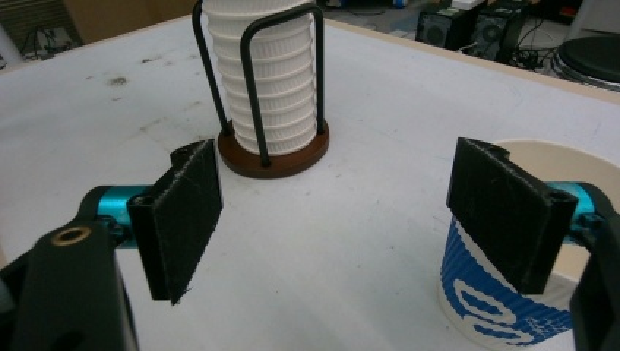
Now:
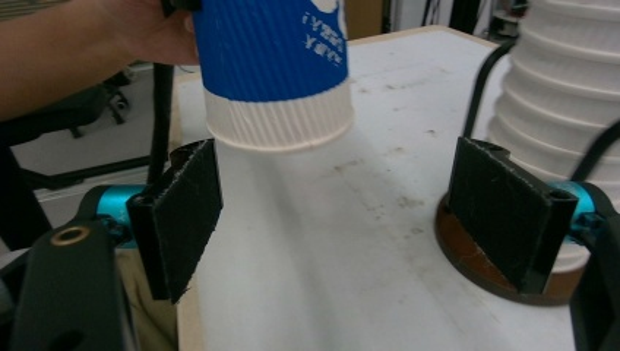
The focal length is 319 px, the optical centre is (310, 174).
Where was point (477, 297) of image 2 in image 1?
[247, 184]
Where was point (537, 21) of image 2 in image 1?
out of view
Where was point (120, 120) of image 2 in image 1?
out of view
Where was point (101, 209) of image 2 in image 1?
on the gripper
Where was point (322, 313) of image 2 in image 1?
hidden
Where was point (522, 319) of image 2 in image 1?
[275, 187]
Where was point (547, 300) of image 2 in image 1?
[288, 170]
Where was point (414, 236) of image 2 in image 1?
hidden
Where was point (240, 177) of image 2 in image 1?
[45, 158]
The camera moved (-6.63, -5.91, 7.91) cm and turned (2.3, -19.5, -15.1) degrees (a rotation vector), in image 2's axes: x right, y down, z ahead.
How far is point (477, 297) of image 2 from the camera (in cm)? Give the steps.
Same point in image 1: (247, 184)
Lens distortion: small
Corrected for the turn = (247, 184) rotated by (-2.3, 19.5, 15.1) degrees = (353, 194)
Shift in x = 353 - 477 = -124 px
Pixels from centre = 353 - 310 = 43 px
Depth = (focal length * move right - pixels from centre * move ahead) / shift = (319 * (-6.63) - 43 * 7.91) / (-124) = (-2114.97 - 340.13) / (-124) = -2455.1 / (-124) = 19.8 cm
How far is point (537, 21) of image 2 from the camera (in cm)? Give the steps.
Same point in image 1: out of view, so can't triangulate
Estimated depth ~ 14.2 cm
